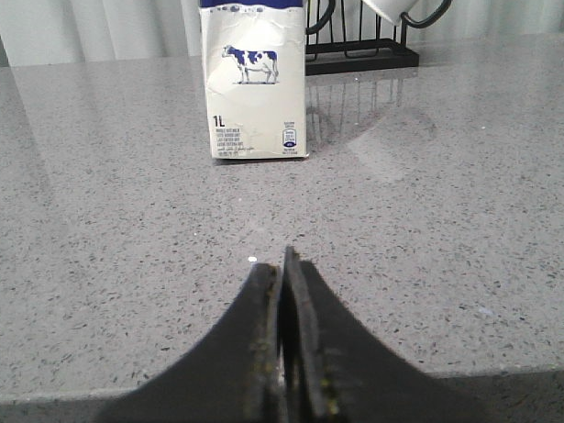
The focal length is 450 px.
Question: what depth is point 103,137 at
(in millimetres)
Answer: 422 mm.

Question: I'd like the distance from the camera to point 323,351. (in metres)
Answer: 0.074 m.

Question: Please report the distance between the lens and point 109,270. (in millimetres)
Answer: 244 mm.

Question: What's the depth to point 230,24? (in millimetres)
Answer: 298 mm.

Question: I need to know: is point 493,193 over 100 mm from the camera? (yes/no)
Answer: Yes.

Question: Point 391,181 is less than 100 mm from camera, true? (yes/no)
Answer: No.

